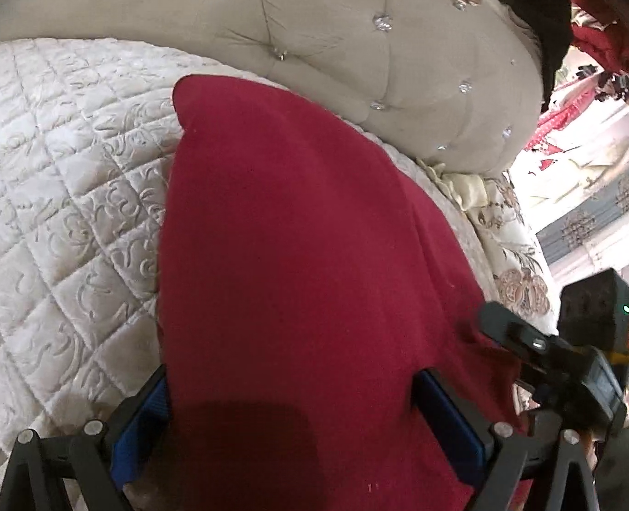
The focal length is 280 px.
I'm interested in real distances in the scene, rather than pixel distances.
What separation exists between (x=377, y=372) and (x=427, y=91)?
15.15 inches

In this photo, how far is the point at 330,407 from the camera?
8.7cm

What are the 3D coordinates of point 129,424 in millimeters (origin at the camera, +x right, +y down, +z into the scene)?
(-55, 49, 59)

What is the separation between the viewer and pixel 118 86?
14.8cm

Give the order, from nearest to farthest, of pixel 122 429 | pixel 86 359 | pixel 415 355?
pixel 122 429 < pixel 86 359 < pixel 415 355

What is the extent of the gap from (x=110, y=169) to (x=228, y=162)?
76 millimetres

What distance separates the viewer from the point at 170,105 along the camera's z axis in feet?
0.555

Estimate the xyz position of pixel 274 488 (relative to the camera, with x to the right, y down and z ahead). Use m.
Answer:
(-0.013, 0.078, 0.071)

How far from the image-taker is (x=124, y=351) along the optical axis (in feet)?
0.294

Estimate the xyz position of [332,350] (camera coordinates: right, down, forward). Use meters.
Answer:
(0.007, 0.033, 0.094)

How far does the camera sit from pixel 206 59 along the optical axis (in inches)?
9.42

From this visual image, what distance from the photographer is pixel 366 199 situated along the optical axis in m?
0.145

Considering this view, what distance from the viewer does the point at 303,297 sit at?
9.7 cm

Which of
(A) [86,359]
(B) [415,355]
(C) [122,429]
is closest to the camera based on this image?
(C) [122,429]

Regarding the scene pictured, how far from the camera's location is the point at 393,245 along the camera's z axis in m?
0.142

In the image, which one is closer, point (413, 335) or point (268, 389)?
point (268, 389)

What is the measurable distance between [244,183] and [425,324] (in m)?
0.106

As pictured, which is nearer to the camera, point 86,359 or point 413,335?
point 86,359

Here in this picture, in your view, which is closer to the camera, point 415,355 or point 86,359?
point 86,359

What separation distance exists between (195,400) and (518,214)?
710mm

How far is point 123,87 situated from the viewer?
0.494 ft

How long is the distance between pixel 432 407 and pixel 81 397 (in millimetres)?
137

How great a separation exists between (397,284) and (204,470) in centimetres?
11.4
